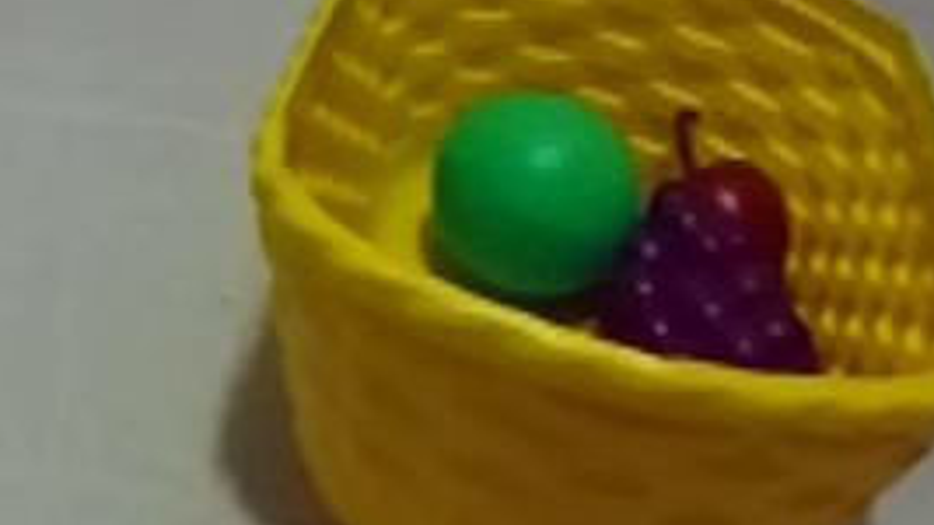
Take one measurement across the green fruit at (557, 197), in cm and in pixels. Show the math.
Real size ~ 6.1 cm
Opposite edges: (435, 197), (638, 197)
Apparent size = 638 - 435 = 203 px
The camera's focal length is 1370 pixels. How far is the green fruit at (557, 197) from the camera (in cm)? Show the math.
Distance = focal length * real size / apparent size = 1370 * 6.1 / 203 = 41.2 cm
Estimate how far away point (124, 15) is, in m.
0.51
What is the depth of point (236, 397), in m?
0.38
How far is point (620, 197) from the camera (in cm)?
40.3
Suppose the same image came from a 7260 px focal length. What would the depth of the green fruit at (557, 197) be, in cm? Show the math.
Distance = focal length * real size / apparent size = 7260 * 6.1 / 203 = 218.2 cm
